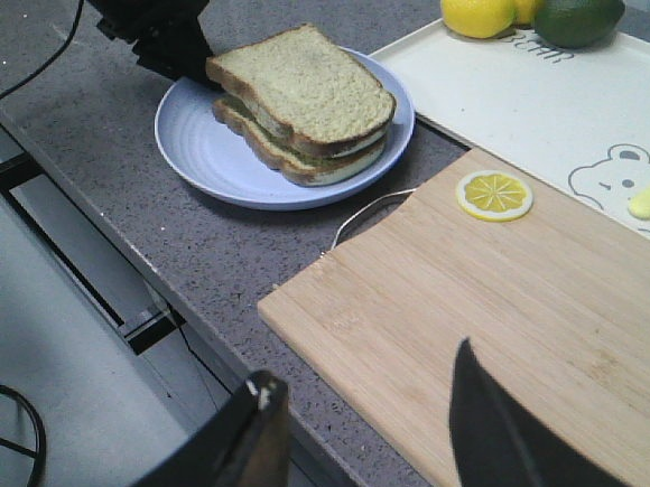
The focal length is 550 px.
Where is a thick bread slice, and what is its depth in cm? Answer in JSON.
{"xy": [305, 89], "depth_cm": 46.5}
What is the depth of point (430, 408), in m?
0.315
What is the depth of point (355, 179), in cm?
46.6
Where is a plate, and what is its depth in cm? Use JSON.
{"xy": [213, 157], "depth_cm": 49.1}
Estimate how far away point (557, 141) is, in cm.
49.8
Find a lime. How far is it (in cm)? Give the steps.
Position in the image: (568, 22)
Opposite edges: (534, 24), (616, 24)
Apparent size = 616 - 534 = 82 px
True size ≈ 8.2 cm
Distance = focal length × true size / apparent size = 550 × 8.2 / 82 = 55.0 cm
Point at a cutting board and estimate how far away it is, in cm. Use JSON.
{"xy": [591, 321], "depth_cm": 35.2}
